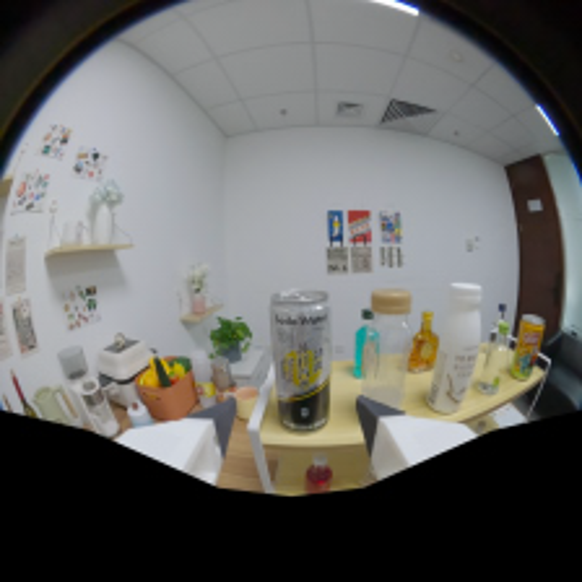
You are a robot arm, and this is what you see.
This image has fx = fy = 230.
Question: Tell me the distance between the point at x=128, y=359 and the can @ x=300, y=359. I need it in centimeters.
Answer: 72 cm

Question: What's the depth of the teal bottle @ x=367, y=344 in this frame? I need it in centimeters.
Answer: 20 cm

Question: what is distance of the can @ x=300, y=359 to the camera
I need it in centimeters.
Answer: 19 cm

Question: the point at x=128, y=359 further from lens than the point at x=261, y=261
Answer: no

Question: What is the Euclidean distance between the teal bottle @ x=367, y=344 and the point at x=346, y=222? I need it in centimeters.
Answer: 186 cm

